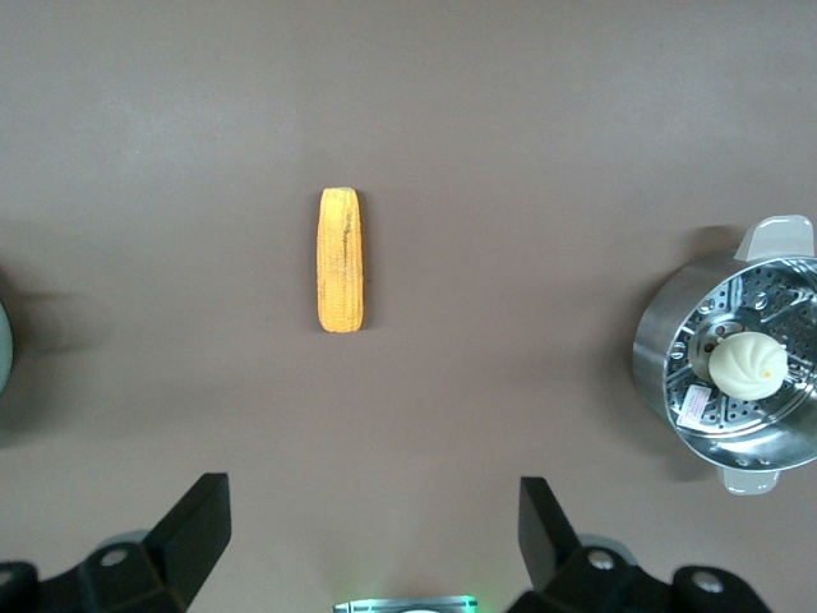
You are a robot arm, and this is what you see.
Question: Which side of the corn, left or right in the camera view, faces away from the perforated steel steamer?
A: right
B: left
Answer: B

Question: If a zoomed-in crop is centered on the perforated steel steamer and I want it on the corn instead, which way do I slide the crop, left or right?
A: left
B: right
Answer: A

